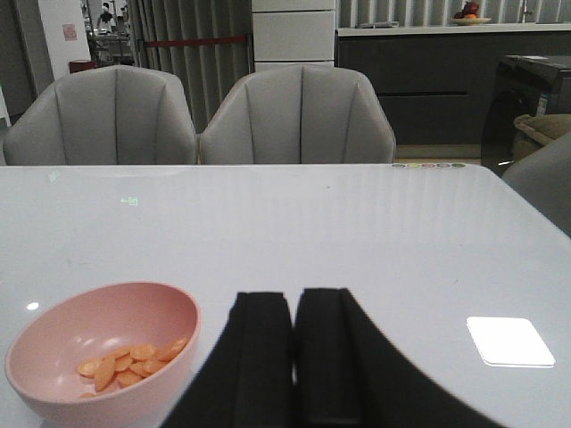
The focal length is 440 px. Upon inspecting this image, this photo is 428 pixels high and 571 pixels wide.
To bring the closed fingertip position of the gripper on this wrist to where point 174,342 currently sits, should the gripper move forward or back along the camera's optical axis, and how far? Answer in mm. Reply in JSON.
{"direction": "forward", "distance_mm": 257}

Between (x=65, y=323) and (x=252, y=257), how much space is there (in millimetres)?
234

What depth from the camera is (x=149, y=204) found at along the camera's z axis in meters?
0.72

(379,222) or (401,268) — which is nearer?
(401,268)

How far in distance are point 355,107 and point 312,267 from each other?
2.175 ft

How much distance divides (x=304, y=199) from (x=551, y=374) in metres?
0.43

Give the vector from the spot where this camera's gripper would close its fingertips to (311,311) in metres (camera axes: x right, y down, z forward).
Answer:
(0.004, -0.007, -0.016)

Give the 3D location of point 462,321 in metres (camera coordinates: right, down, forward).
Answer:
(0.172, 0.112, 0.422)

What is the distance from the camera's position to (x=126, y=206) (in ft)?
2.34

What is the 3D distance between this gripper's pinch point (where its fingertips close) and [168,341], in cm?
29.2

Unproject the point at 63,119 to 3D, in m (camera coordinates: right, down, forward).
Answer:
(-0.572, -0.219, 1.156)

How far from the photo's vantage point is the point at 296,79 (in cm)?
116.1

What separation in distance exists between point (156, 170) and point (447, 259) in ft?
1.92

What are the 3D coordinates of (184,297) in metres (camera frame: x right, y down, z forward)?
(-0.083, 0.079, 0.371)

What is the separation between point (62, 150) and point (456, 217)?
3.266 ft

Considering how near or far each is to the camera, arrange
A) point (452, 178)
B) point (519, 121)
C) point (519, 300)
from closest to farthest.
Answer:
point (519, 300), point (452, 178), point (519, 121)

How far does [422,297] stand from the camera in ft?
1.50

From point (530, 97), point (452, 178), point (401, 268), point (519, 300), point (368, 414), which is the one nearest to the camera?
point (368, 414)

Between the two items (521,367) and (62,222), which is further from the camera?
(62,222)

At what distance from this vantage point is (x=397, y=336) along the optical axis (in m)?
0.40

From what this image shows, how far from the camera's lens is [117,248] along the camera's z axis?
579mm

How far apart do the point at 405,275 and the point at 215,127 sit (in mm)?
720

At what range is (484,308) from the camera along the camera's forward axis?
1.446ft

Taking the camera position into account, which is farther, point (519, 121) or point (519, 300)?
point (519, 121)

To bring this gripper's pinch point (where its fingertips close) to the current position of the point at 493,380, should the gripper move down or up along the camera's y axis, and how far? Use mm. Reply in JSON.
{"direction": "down", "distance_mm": 109}

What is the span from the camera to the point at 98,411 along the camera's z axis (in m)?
0.27

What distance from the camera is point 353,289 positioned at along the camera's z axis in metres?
0.48
